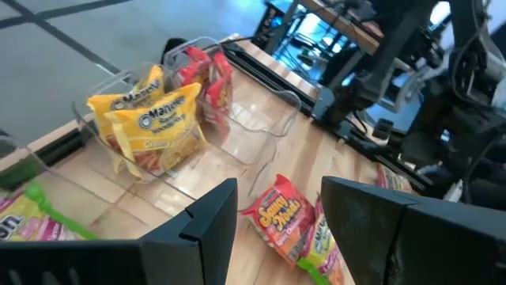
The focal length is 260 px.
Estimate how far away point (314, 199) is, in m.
0.55
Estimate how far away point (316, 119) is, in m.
0.73
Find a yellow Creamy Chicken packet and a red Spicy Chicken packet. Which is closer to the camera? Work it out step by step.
Yellow Creamy Chicken packet: at (156, 131), depth ≈ 36.2 cm
Red Spicy Chicken packet: at (280, 213), depth ≈ 42.6 cm
Compare the depths: 36.2 < 42.6
Closer: yellow Creamy Chicken packet
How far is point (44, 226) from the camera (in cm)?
24.9
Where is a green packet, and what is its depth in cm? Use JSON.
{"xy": [34, 222], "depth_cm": 24.2}
